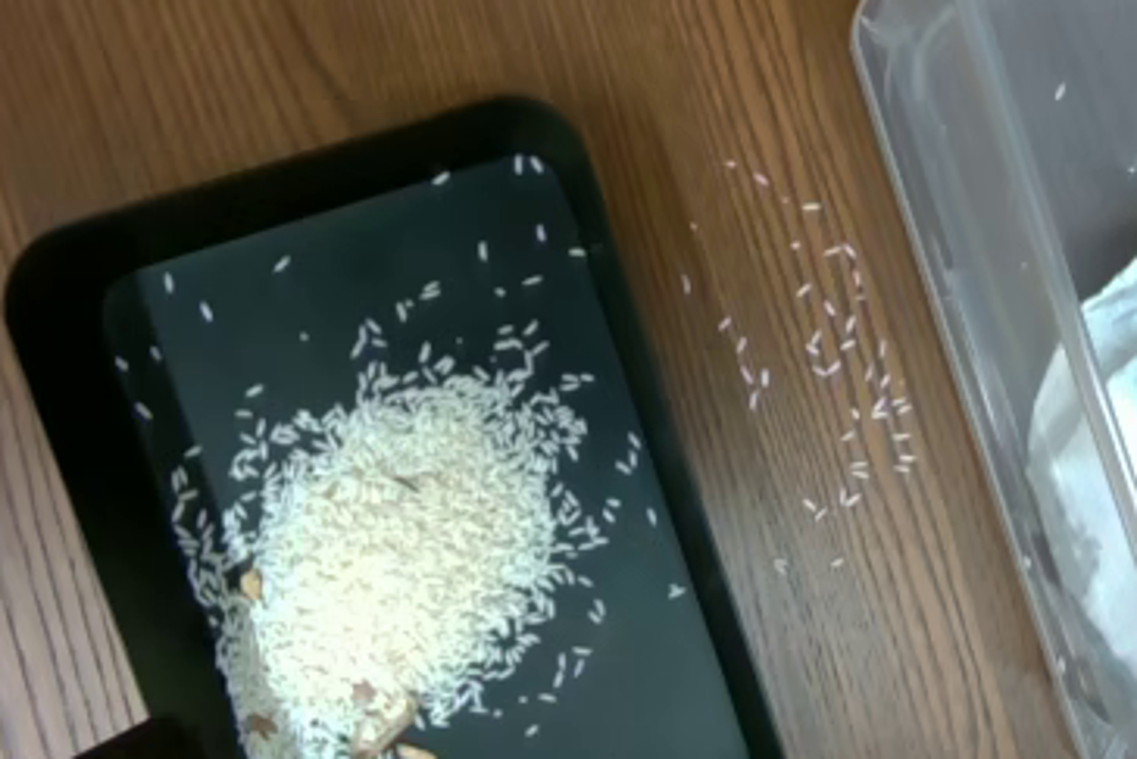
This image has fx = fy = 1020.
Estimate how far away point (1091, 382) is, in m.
0.29
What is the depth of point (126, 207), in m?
0.32
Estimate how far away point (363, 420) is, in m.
0.36
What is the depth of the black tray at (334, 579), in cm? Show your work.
Actual span: about 19.3 cm
Edges: (127, 647), (686, 465)
Apparent span = sqrt((686 - 127)^2 + (647 - 465)^2) = 588 px
Distance from the camera = focal length * actual span / apparent span = 1020 * 19.3 / 588 = 33.5 cm
